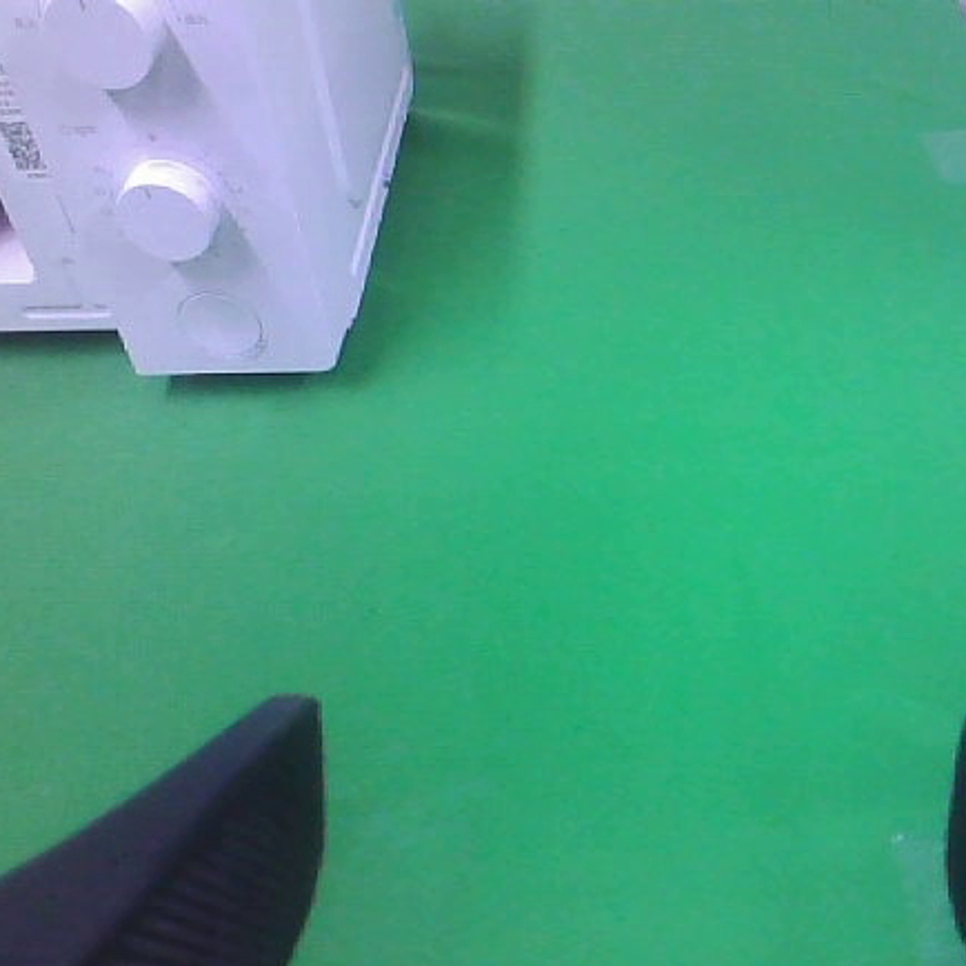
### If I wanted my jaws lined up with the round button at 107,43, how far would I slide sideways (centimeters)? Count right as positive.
-18.4

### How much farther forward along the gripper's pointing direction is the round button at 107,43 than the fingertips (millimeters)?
324

